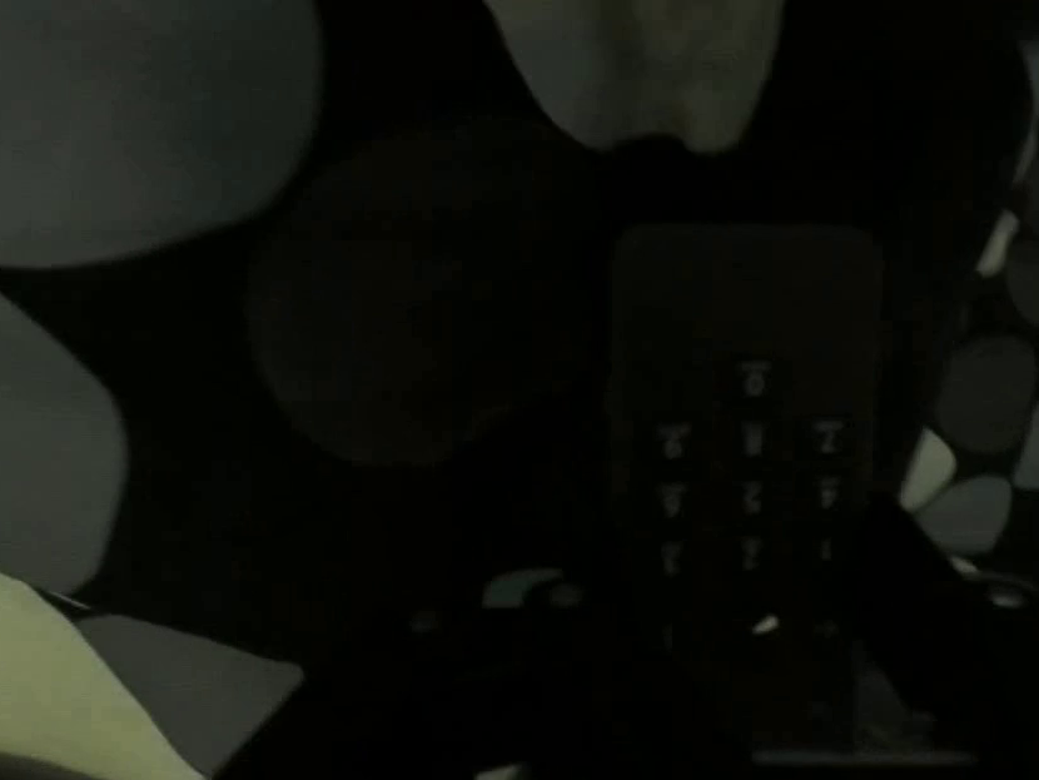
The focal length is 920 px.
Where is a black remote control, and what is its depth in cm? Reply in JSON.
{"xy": [744, 377], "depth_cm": 14.7}
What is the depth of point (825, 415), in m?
0.148
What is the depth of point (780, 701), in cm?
15.0
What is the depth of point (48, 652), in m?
0.397
